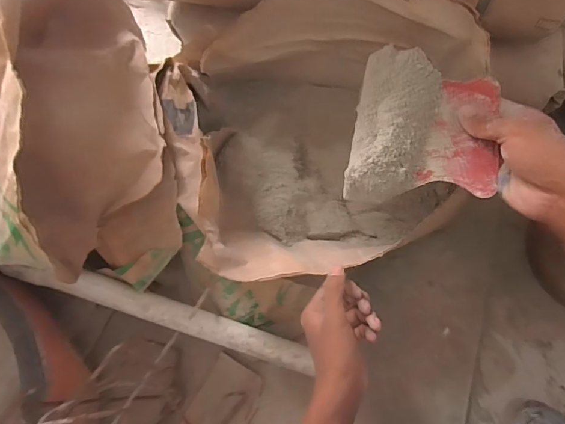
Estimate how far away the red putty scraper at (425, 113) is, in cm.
37.6
